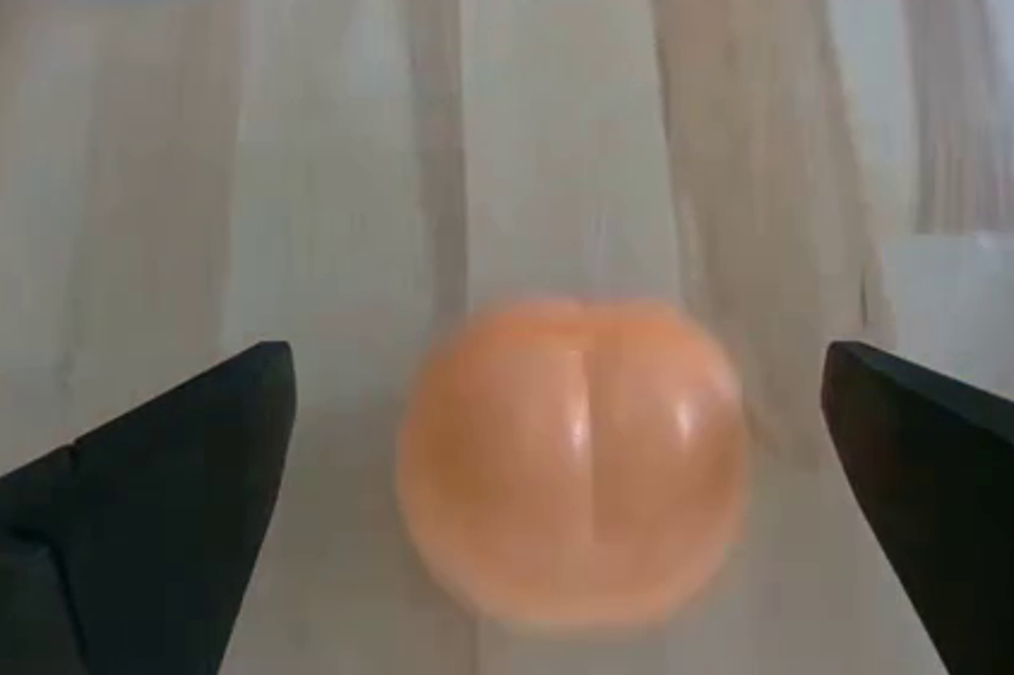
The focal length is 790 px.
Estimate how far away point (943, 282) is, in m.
0.164
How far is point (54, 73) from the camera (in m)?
0.156
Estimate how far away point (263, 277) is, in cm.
14.8
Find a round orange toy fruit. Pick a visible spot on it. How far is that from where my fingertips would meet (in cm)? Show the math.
Where the fingertips would meet: pixel (586, 381), depth ≈ 10.9 cm
Round orange toy fruit: pixel (570, 450), depth ≈ 10.4 cm
Forward = object depth − fingertip depth = 10.4 − 10.9 = -0.5 cm
Right of the fingertips ≈ -0.3 cm
Down from the fingertips ≈ 0.8 cm
Total distance = √(forward² + right² + down²) = √((-0.5)² + (-0.3)² + 0.8²) = 1.0 cm
